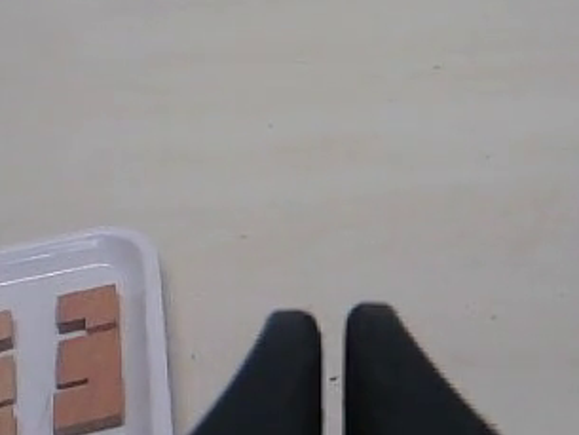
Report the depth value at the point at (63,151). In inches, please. 20.6 inches.
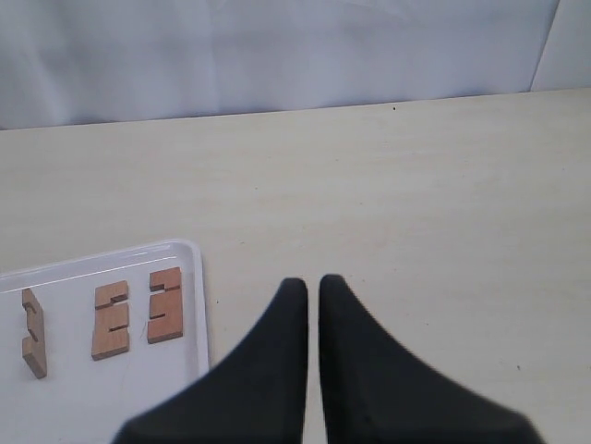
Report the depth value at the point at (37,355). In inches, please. 12.8 inches.
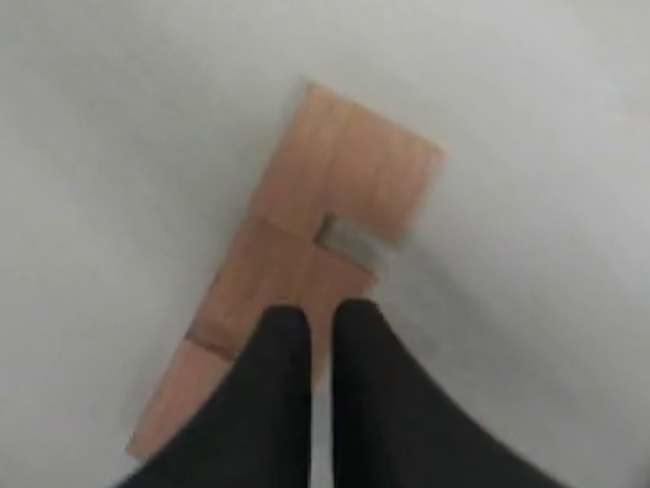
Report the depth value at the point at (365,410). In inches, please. 3.5 inches.
